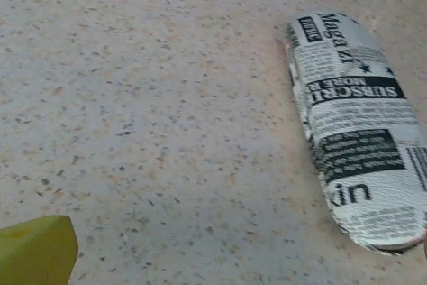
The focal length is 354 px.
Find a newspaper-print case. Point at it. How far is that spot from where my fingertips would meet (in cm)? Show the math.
Where the fingertips would meet: pixel (249, 234), depth ≈ 9.3 cm
Newspaper-print case: pixel (360, 126), depth ≈ 18.3 cm
Ahead = object depth - fingertip depth = 18.3 - 9.3 = 9.0 cm
Right of the fingertips ≈ 5.9 cm
Down from the fingertips ≈ -2.2 cm
Total distance = √(ahead² + right² + down²) = √(9.0² + 5.9² + (-2.2)²) = 11.0 cm
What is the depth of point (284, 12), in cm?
28.9
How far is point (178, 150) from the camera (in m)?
0.185
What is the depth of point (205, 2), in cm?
26.8
